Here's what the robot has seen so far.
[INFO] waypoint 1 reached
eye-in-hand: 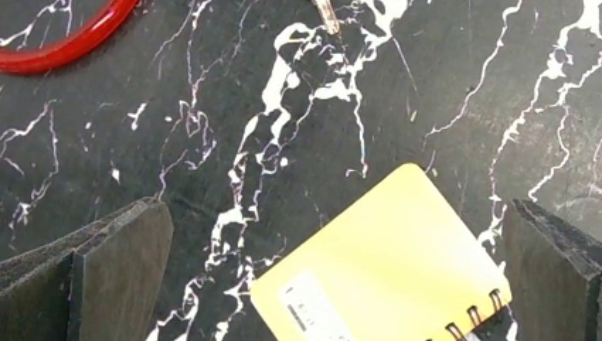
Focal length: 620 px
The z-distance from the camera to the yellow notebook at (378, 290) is 28.9 cm.
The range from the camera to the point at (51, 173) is 36.6 cm.
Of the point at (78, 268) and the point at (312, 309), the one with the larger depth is the point at (312, 309).
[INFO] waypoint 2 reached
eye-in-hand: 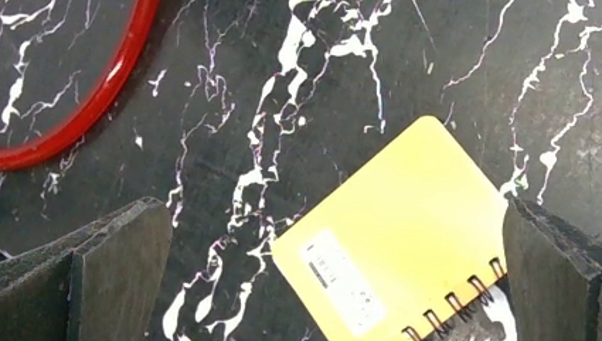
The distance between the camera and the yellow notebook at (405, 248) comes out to 28.1 cm.
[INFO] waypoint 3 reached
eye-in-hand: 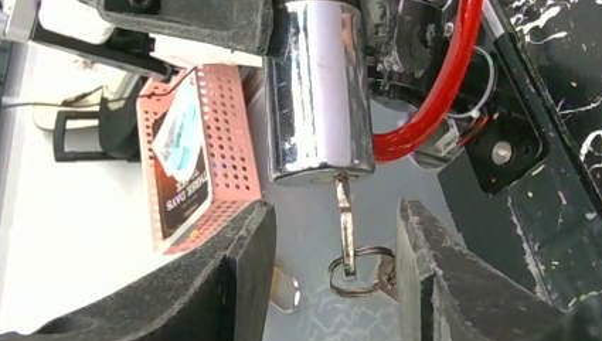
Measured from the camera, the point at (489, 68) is 50.7 cm away.
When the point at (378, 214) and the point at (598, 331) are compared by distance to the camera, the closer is the point at (598, 331).
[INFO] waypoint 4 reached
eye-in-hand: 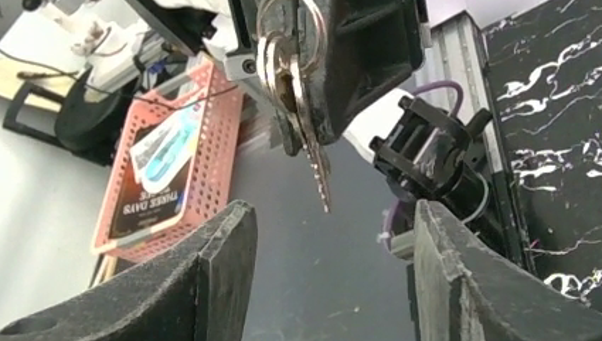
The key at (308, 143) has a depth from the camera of 15.5 cm.
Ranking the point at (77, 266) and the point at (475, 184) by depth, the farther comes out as the point at (77, 266).
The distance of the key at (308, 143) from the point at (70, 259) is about 256.0 cm.
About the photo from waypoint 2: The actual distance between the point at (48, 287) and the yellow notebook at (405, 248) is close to 20.4 cm.
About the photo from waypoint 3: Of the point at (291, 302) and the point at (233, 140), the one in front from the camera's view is the point at (291, 302).
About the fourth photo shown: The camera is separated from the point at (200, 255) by 10.7 cm.
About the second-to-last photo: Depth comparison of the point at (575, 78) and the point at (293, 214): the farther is the point at (293, 214).
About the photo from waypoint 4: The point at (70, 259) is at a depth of 252.6 cm.
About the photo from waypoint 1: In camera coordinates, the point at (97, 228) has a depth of 12.7 cm.
